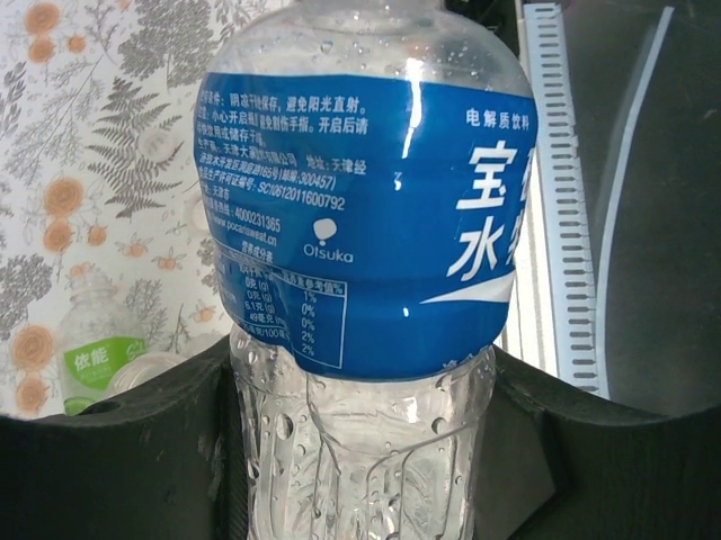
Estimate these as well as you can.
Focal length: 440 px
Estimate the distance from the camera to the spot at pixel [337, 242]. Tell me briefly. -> The spot at pixel [337, 242] sits about 6.7 cm away.
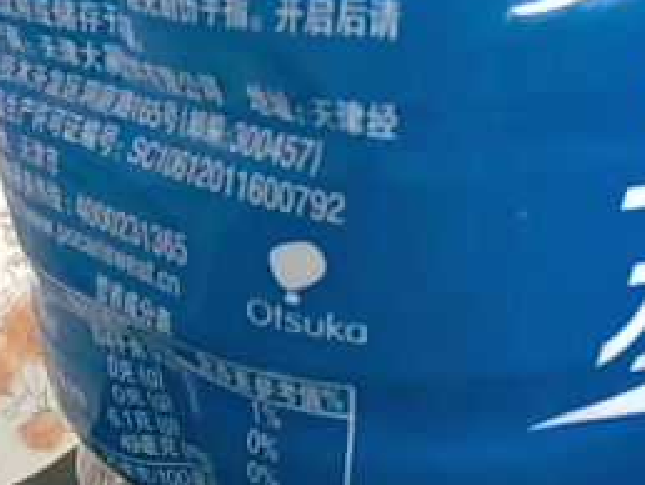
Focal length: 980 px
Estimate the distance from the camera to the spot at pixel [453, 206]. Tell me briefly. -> The spot at pixel [453, 206] sits about 6.5 cm away.
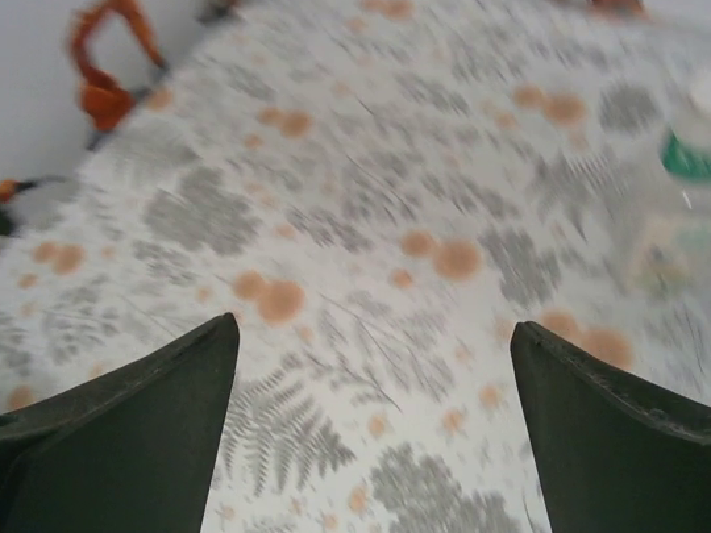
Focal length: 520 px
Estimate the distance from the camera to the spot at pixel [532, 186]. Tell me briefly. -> The spot at pixel [532, 186] sits about 48.2 cm away.
